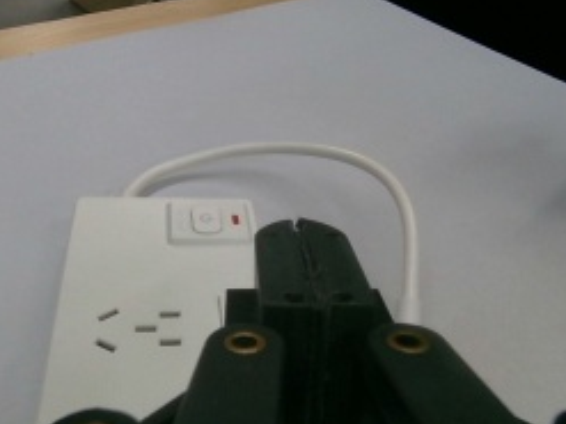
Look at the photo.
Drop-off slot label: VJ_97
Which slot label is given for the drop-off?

The drop-off slot label is VJ_97.

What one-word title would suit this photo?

Electricity

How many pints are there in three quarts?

There are six pints in three quarts.

The rocker switch at x=209, y=221 from the strip at x=124, y=303, distance?

6 centimeters.

Guess how far the rocker switch at x=209, y=221 is from the lens.

23 centimeters.

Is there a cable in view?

Yes, there is.

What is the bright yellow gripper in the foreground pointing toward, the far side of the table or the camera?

The far side, but the gripper is black.

